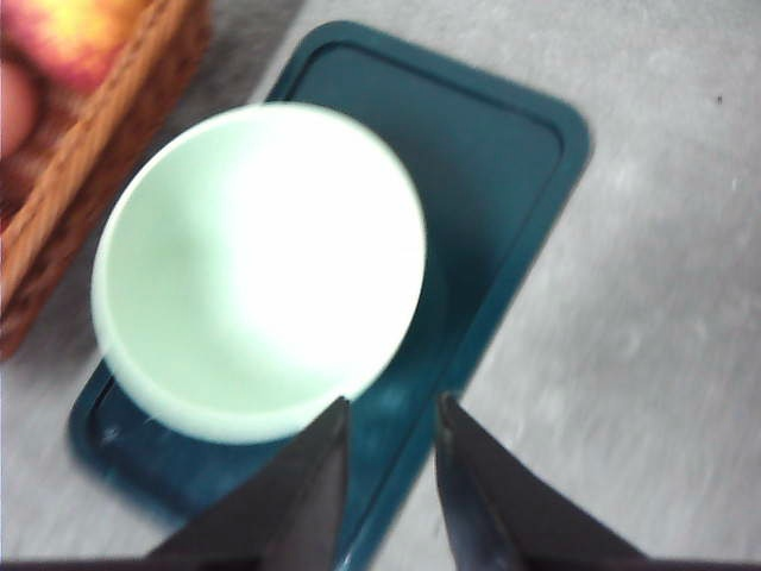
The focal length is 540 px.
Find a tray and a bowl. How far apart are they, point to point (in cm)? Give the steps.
Tray: pixel (492, 151), depth ≈ 26.0 cm
Bowl: pixel (257, 273), depth ≈ 25.6 cm
Gap in the image plane ≈ 12.7 cm
Depth gap = 26.0 - 25.6 = 0.4 cm
Straight-line distance = √(gap in the image plane² + depth gap²) = √(12.7² + 0.4²) = 12.7 cm
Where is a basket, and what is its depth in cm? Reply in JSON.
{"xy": [88, 142], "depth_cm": 23.0}
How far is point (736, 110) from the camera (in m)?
0.249
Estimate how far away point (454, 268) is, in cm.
25.2
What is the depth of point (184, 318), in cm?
24.0
